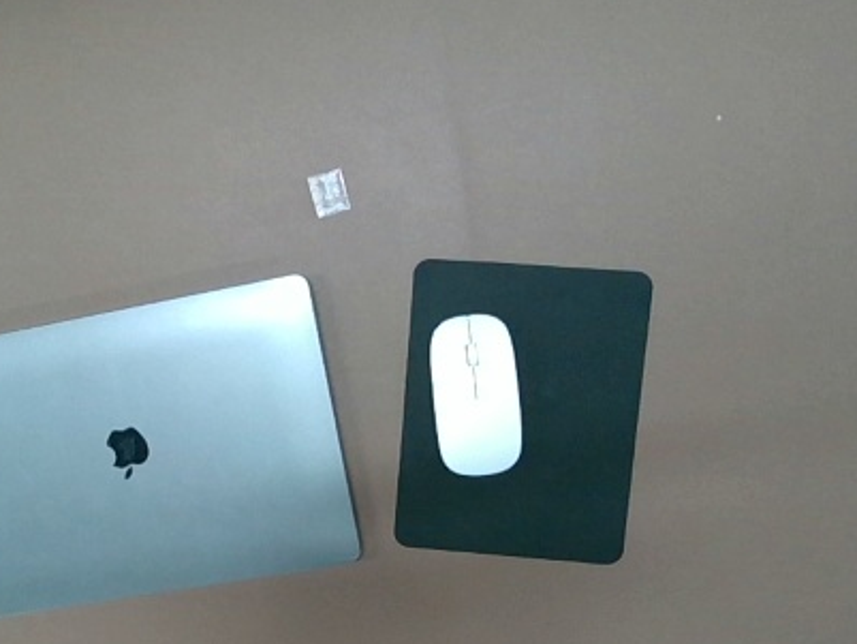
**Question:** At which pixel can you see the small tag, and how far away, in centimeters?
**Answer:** (325, 193), 57.8 cm

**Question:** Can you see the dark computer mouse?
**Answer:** No.

